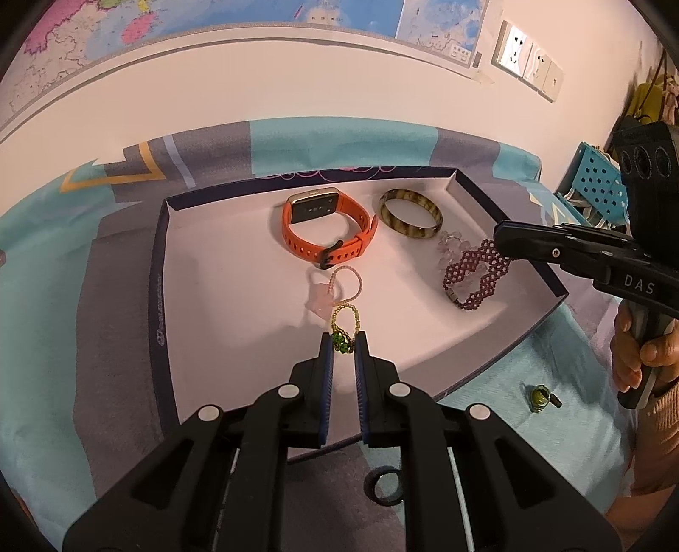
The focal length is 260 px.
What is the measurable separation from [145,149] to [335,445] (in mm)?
294

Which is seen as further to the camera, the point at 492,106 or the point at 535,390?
the point at 492,106

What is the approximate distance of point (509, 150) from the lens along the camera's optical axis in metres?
0.390

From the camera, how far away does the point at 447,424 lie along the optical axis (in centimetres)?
6.7

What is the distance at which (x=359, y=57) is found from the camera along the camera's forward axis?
0.707 feet

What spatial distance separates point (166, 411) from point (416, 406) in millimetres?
102

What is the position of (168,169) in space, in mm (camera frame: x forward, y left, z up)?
(214, 182, 110)

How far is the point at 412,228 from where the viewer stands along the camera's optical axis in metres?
0.209

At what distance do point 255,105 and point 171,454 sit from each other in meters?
0.291

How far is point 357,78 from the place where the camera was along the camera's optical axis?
0.237 m

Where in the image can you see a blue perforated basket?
(599, 183)

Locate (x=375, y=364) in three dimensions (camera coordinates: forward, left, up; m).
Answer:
(0.096, -0.013, -0.034)

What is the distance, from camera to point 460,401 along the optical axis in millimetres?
134

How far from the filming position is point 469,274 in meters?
0.161

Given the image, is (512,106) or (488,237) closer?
(488,237)

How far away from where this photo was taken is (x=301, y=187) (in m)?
0.208

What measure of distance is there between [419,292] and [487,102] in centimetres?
37.0
